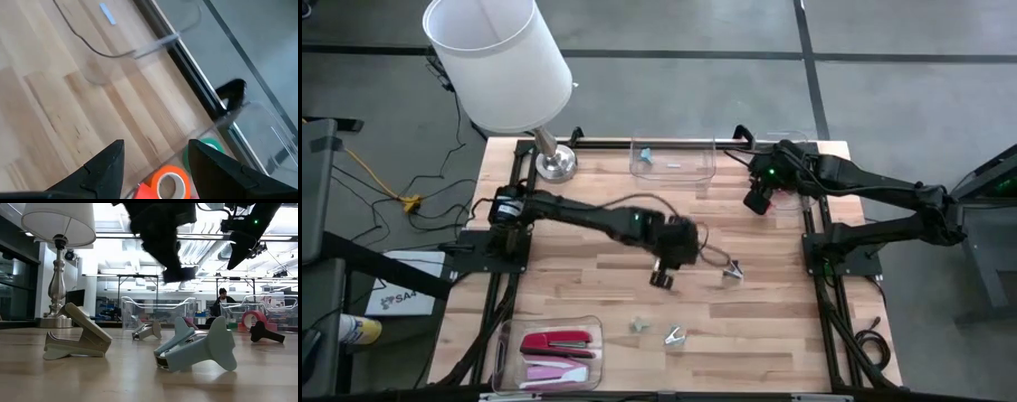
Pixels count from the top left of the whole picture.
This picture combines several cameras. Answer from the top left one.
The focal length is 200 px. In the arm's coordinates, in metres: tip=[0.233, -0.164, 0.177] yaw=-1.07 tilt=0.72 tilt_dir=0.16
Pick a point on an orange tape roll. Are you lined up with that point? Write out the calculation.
Orange tape roll: at (169, 187)
Where the gripper would land if lowered straight down: (108, 165)
Error right in the picture ≈ 0.091 m
Error up in the picture ≈ -0.029 m
Picture right, in the arm's axes = (cos(yaw), sin(yaw)) = (cos(-1.07), sin(-1.07)) = (0.480, -0.877)
Picture up, in the arm's axes = (-sin(yaw), cos(yaw)) = (0.877, 0.480)
Move = error right * picture right + error up * picture up = 0.091 * (0.480, -0.877) + (-0.029) * (0.877, 0.480) = (0.018, -0.094) m
Goal = tip + move = (0.233, -0.164) + (0.018, -0.094) = (0.251, -0.258) m
Distance to move = sqrt(0.018^2 + (-0.094)^2) = 0.096 m
Lined up (within 0.02 m)? 0.096 >= 0.02, so no
